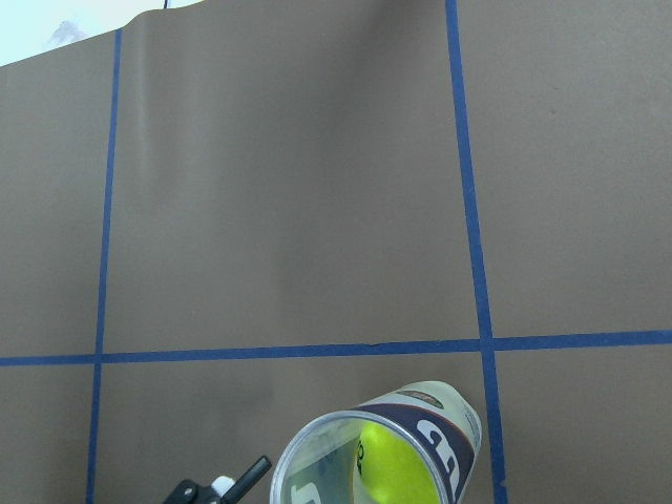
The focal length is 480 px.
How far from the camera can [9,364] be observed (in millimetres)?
569

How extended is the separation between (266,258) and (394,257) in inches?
5.04

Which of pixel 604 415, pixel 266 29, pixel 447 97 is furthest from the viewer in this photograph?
pixel 266 29

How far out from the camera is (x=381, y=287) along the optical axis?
429 mm

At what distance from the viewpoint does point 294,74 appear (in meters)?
0.500

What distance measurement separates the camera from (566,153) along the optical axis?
39.4cm

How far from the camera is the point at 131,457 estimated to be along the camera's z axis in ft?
1.600

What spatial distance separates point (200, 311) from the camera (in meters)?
0.490

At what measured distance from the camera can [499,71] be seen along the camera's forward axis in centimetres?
42.5

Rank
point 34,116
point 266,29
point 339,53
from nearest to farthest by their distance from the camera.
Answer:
point 339,53
point 266,29
point 34,116

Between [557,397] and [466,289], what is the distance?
105mm

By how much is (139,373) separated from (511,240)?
388 mm

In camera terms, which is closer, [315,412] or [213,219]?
[315,412]

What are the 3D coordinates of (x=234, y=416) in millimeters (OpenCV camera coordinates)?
(-96, 157, 456)

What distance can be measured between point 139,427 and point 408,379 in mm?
283

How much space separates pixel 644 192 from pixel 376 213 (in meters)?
0.212

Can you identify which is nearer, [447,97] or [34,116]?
[447,97]

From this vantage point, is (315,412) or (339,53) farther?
(339,53)

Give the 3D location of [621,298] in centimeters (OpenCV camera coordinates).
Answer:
(21.3, 3.6, 36.2)

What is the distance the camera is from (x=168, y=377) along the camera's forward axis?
1.605 feet

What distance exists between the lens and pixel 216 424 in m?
0.461

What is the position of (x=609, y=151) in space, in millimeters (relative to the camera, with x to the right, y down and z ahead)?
(217, -78, 383)

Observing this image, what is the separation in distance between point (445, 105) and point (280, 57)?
0.187m
